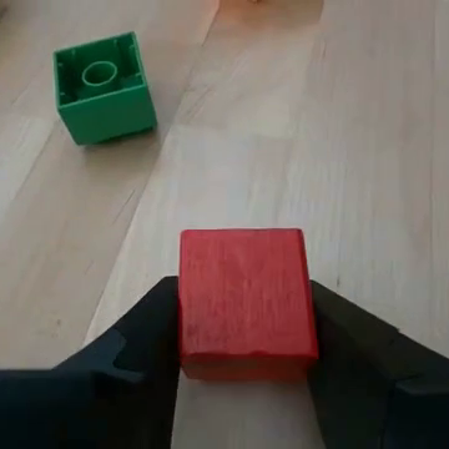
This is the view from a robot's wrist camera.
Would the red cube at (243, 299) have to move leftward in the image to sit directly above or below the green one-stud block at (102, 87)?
yes
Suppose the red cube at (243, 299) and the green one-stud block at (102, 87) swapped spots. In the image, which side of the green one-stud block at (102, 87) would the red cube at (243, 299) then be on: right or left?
left
